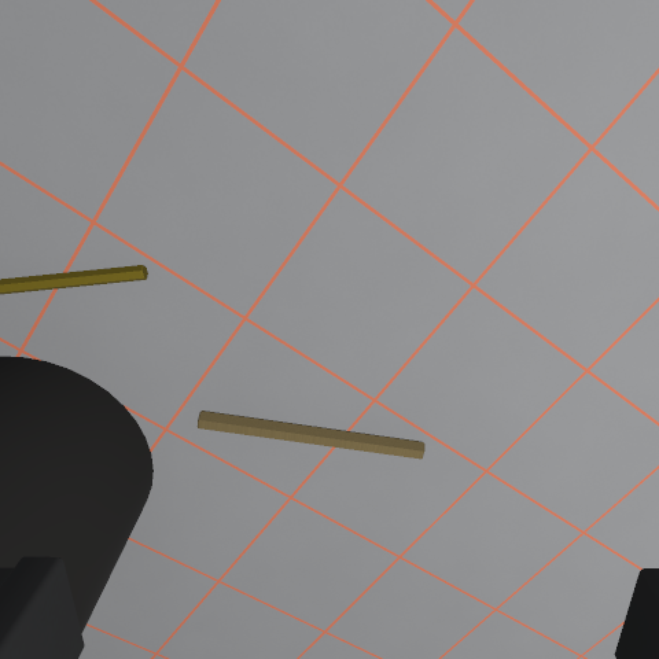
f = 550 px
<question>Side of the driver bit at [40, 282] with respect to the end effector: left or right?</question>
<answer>left</answer>
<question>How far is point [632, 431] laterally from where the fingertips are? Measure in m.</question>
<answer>right: 0.087 m</answer>
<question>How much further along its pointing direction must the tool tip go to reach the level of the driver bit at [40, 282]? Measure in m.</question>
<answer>0.073 m</answer>
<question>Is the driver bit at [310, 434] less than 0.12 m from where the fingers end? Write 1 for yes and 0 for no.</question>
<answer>1</answer>
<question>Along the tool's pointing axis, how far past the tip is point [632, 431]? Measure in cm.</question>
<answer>8.2 cm</answer>
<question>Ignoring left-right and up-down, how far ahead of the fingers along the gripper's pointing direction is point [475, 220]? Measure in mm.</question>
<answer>80 mm</answer>
